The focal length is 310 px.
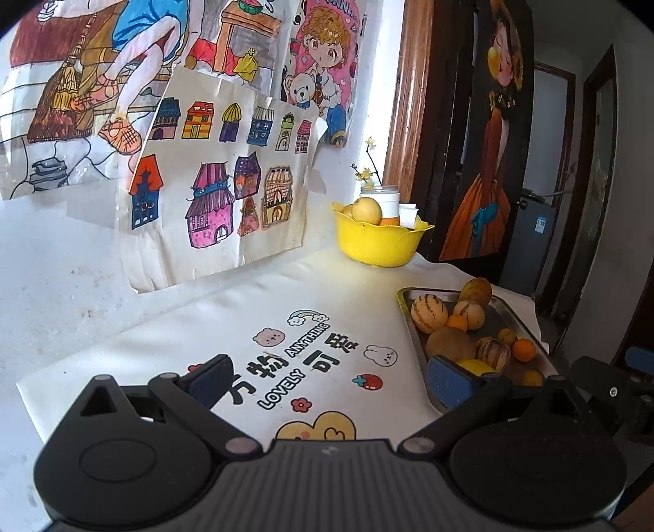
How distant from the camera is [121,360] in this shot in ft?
0.84

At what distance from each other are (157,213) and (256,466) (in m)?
0.33

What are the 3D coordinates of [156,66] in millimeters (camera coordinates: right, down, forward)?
(-186, -233, 221)

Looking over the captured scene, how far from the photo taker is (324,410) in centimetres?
25.9

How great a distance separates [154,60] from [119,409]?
33.7 cm

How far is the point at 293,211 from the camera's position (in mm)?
537

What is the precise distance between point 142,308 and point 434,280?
52.3 centimetres

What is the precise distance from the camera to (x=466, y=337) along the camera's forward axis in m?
0.32

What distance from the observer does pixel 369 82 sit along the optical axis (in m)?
0.61

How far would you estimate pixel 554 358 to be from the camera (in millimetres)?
1410

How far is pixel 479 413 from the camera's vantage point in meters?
0.07

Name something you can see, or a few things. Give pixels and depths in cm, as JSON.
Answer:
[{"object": "metal tray", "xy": [413, 327], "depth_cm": 39.5}, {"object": "white printed cloth", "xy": [245, 310], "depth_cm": 39.6}]

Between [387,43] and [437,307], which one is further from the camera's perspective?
[387,43]

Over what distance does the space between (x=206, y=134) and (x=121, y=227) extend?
0.492ft

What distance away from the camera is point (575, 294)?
1811 mm

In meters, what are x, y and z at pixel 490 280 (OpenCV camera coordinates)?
(0.847, -0.017, 1.445)

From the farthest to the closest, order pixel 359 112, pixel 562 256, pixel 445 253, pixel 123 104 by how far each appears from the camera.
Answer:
pixel 562 256, pixel 445 253, pixel 359 112, pixel 123 104

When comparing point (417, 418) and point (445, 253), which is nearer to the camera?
point (417, 418)
